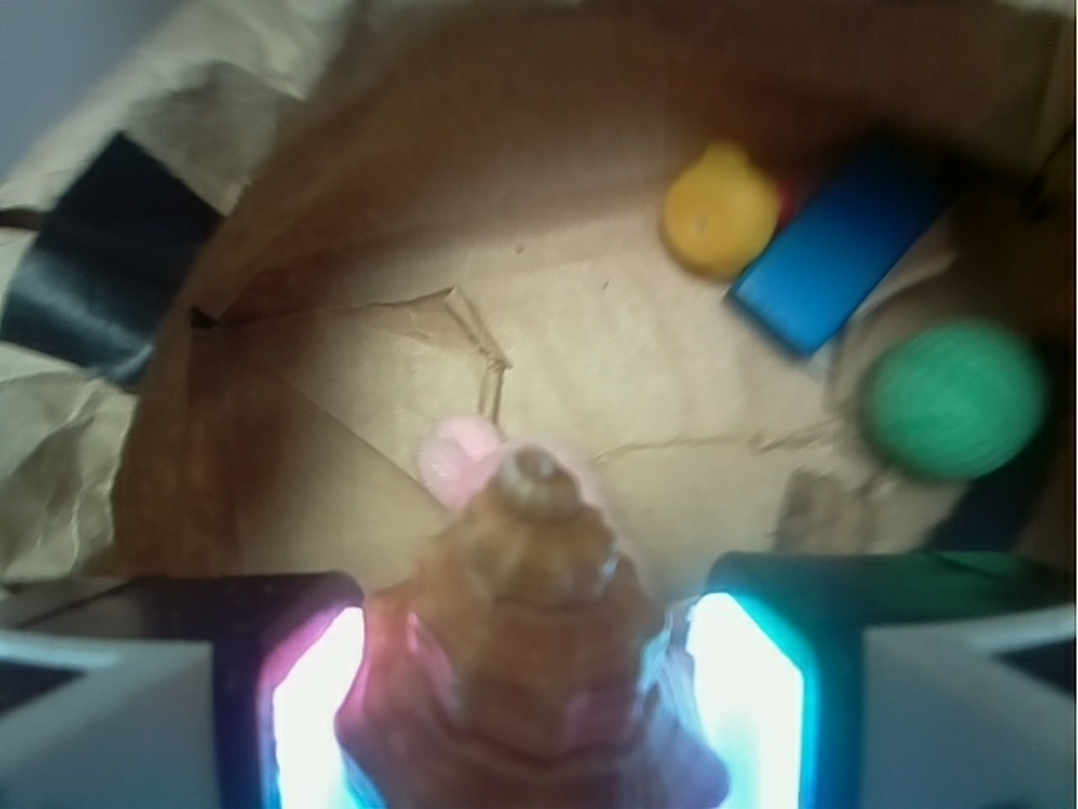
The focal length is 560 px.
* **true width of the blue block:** 3.0 cm.
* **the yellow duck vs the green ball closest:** The green ball.
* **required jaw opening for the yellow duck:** 3.4 cm.
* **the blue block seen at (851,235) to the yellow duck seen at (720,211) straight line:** 3.9 cm.
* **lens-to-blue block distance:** 15.6 cm.
